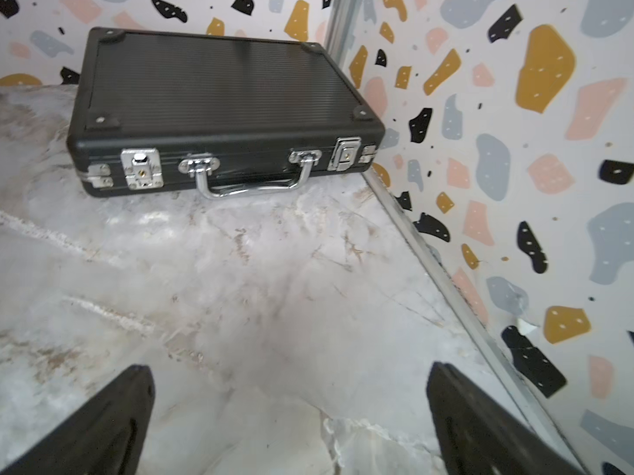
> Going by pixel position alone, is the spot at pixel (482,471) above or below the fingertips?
The spot at pixel (482,471) appears below the fingertips in the shot.
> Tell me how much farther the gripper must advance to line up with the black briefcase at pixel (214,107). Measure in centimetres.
Something like 22.9 centimetres.
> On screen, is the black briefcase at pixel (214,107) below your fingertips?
No.
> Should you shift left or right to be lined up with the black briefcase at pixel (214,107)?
I'm going with left.
